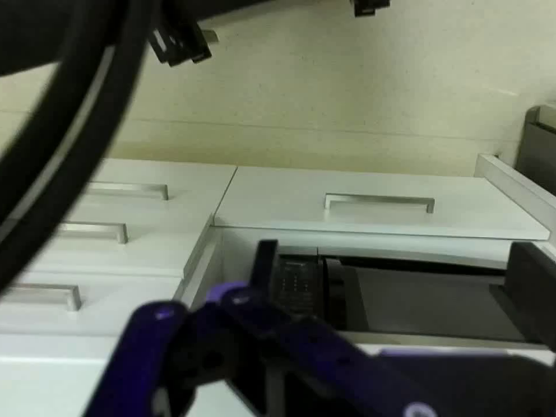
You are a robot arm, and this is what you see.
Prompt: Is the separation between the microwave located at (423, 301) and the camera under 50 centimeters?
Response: no

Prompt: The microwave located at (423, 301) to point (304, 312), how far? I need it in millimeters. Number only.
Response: 204

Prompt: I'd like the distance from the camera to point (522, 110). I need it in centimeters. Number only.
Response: 111.7

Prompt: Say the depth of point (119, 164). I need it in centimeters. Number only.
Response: 108.7

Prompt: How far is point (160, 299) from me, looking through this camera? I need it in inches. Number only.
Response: 22.5

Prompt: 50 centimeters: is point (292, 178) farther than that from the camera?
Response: yes

